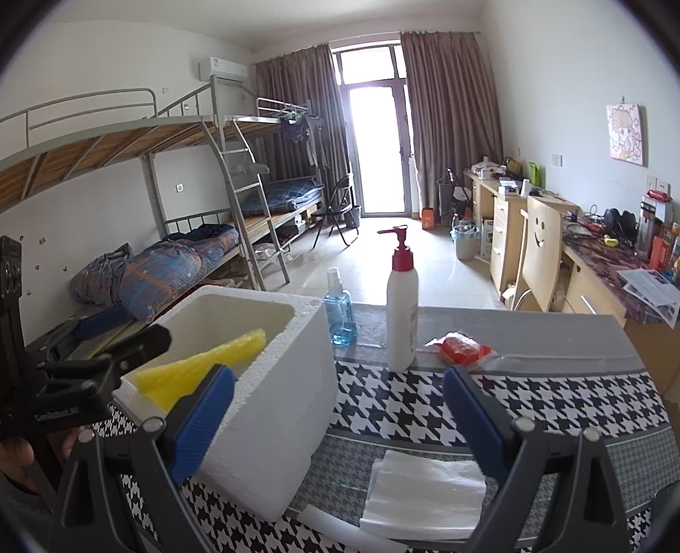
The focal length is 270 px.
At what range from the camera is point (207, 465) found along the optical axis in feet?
0.370

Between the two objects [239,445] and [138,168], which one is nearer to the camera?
[239,445]

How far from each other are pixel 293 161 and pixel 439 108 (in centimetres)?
212.3

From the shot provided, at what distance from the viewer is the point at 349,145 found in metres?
3.437

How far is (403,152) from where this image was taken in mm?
3358

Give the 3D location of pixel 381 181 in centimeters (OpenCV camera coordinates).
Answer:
(57.5, -133.5, 363.6)

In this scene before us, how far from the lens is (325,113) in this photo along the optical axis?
320.3 centimetres

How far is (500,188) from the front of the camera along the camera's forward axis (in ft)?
4.863

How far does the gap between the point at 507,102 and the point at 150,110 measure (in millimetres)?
3737

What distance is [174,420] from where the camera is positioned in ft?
0.215

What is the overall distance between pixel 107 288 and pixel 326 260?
1.962m

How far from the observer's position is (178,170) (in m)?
2.328

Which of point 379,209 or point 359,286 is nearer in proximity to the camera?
point 359,286

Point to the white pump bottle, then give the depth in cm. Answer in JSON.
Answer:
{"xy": [402, 313], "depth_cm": 31.3}

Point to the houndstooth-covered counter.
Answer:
[560, 402]

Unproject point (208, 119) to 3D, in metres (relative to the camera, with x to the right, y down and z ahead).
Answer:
(-0.916, -1.112, 1.520)

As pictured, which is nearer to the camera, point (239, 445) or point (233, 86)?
point (239, 445)

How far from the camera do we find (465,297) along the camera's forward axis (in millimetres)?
1827

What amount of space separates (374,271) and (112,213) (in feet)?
7.788
